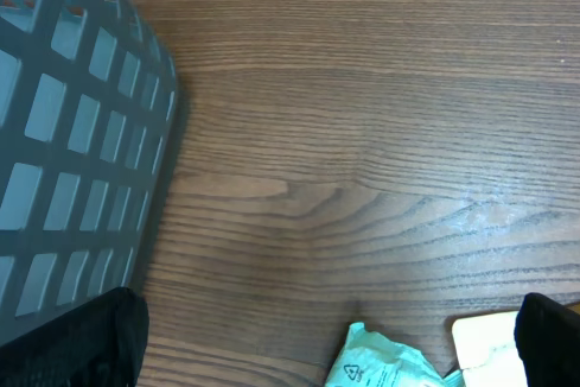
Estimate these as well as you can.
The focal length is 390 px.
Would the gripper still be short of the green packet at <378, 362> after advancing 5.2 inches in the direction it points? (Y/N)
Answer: N
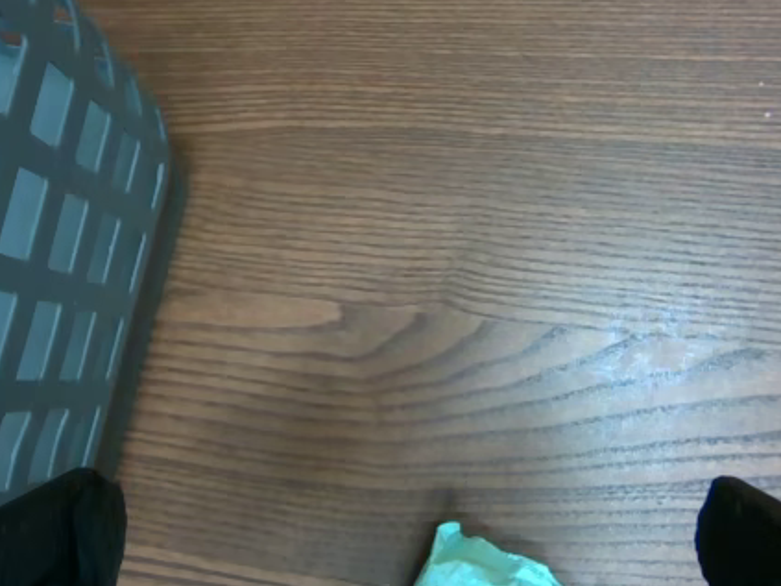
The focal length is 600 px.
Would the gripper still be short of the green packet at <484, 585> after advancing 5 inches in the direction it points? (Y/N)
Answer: N
